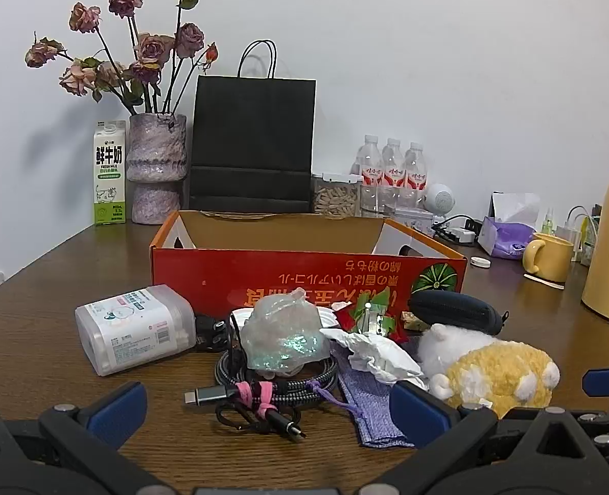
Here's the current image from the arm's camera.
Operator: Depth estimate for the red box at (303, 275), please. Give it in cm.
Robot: Its depth is about 35.8 centimetres.
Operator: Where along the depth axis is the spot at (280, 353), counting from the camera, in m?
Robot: That's 0.246 metres.
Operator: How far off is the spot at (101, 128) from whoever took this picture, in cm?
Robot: It's 72.6 centimetres away.
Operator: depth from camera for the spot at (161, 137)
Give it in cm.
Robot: Maybe 72.4 centimetres.
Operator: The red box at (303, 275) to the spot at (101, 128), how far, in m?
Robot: approx 0.642 metres
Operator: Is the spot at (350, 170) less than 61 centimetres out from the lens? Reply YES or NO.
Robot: NO
